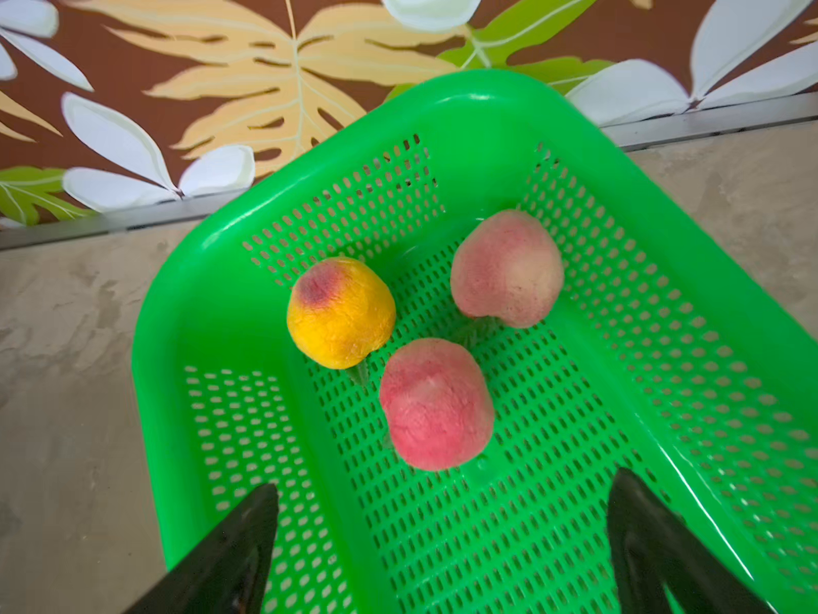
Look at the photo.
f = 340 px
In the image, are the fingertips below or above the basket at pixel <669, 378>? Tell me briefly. In the image, the fingertips are below the basket at pixel <669, 378>.
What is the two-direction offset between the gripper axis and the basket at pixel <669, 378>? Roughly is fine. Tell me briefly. Shift 5 inches right and 1 inch down.
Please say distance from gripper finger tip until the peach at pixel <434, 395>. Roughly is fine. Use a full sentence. The distance from the fingertips to the peach at pixel <434, 395> is 3 inches.
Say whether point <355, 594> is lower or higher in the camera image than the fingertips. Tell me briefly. Point <355, 594> is lower in the camera image.
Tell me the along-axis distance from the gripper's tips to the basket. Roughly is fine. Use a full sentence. In the pointing direction, the distance still to close between the jaws and the basket is 4 inches.
